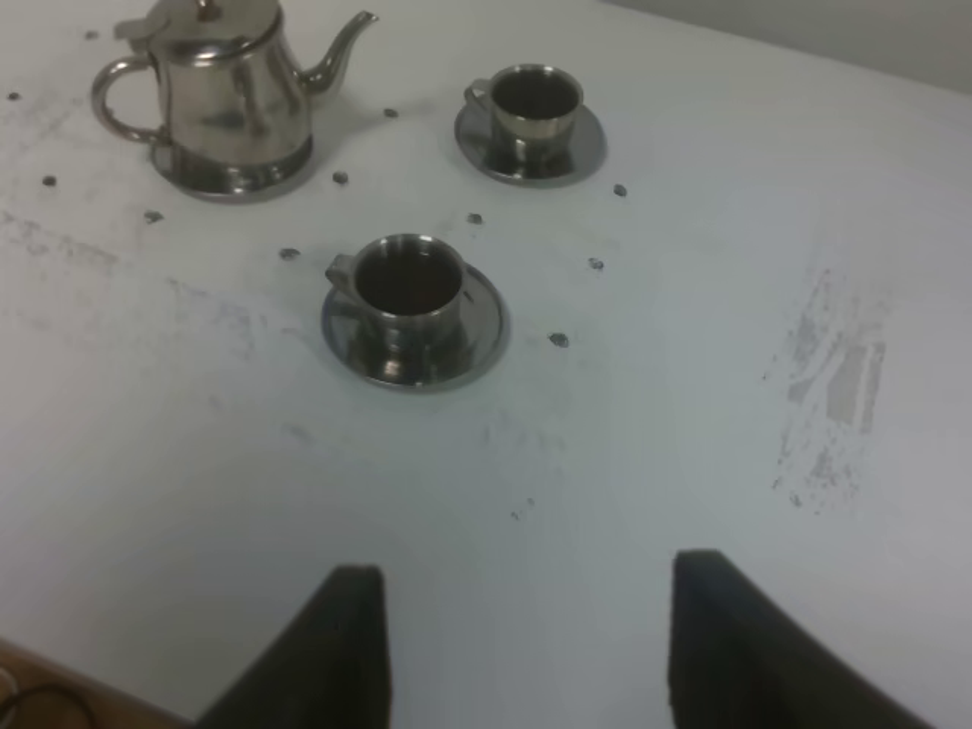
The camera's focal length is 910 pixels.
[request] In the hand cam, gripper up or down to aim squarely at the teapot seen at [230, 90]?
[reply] Up
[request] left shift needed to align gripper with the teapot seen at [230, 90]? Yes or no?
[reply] Yes
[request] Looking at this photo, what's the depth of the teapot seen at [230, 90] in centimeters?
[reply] 49.4 cm
